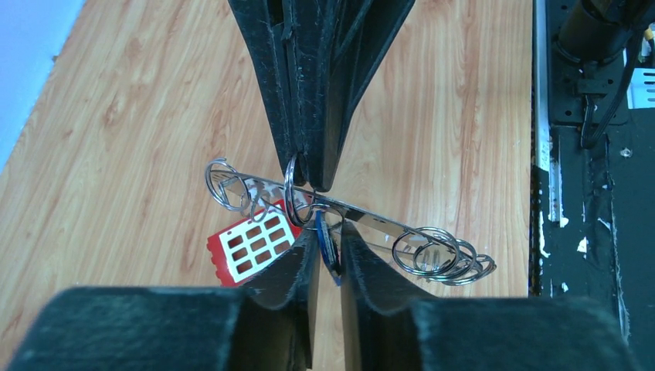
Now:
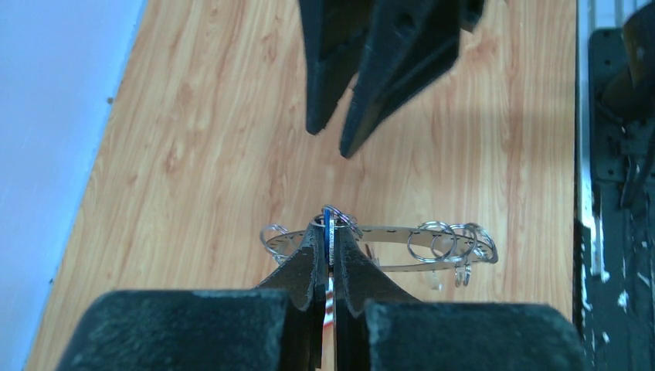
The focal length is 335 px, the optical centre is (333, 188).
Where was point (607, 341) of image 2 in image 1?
[566, 290]
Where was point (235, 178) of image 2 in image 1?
[176, 130]
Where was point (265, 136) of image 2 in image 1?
[211, 87]
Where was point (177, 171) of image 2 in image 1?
[116, 124]
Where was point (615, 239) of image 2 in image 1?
[575, 182]
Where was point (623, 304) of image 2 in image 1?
[583, 251]
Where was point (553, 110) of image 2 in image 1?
[510, 57]
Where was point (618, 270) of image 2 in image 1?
[577, 215]
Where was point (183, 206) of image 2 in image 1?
[118, 160]
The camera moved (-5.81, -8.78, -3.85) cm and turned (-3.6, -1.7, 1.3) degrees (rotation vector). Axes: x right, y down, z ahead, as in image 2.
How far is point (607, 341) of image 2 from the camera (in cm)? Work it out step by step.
Match in image 1: (566, 290)
Lens distortion: small
With the camera's turn undone = (566, 290) rotated by (3.6, 1.7, -1.3) degrees = (579, 264)
Disparity in y = 264 - 341 = -77 px
Pixels from centre = 264 - 188 = 76 px
Depth = (focal length * move down - pixels from centre * move ahead) / disparity = (335 * (-8.78) - 76 * (-3.85)) / (-77) = (-2941.3 - (-292.6)) / (-77) = -2648.7 / (-77) = 34.4 cm
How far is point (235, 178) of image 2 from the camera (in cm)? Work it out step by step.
Match in image 1: (176, 130)
Lens distortion: small
With the camera's turn undone = (176, 130) rotated by (3.6, 1.7, -1.3) degrees = (185, 112)
Disparity in y = 112 - 178 = -66 px
Pixels from centre = 112 - 188 = -76 px
Depth = (focal length * move down - pixels from centre * move ahead) / disparity = (335 * (-8.78) - (-76) * (-3.85)) / (-66) = (-2941.3 - 292.6) / (-66) = -3233.9 / (-66) = 49.0 cm
